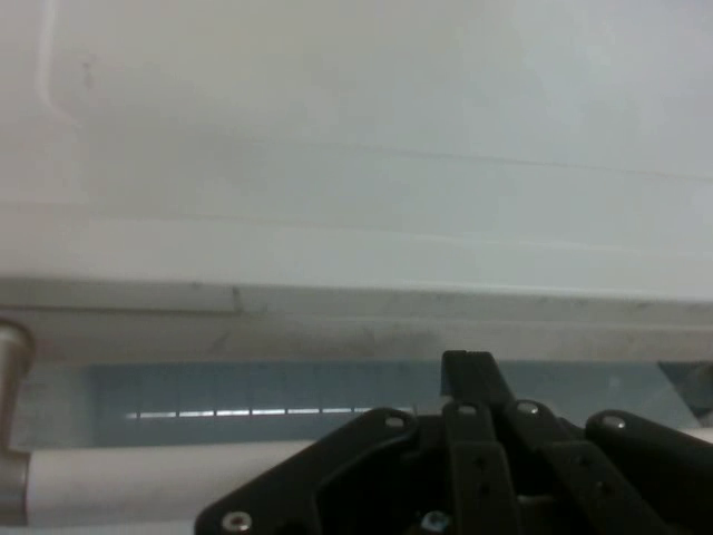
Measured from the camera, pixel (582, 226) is 24 cm away.
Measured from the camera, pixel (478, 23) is 28 cm away.
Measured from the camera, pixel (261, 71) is 23 cm away.
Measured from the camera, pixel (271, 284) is 19 cm away.
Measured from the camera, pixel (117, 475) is 17 cm away.
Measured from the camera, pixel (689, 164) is 27 cm away.
